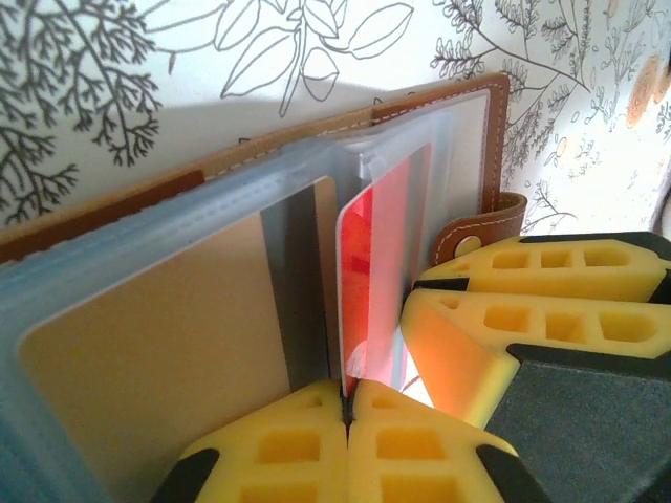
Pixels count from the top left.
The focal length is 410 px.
Check: the point at (505, 84) nearer than 200 mm to camera?
A. No
B. Yes
B
In this picture, how far from the camera is the point at (280, 253)?
A. 151 mm
B. 69 mm
B
What's the distance from my viewpoint to the point at (132, 206)?
A. 92 mm
B. 131 mm
C. 46 mm
D. 65 mm
D
Now determine: the point at (624, 258) or the point at (394, 155), which is farther from the camera?
A. the point at (394, 155)
B. the point at (624, 258)
B
Distance of the point at (266, 405) from the lens?
A. 80 mm
B. 124 mm
A
So how far away from us is the point at (122, 152) in this picture?
A. 142 mm
B. 213 mm
C. 62 mm
D. 94 mm
C
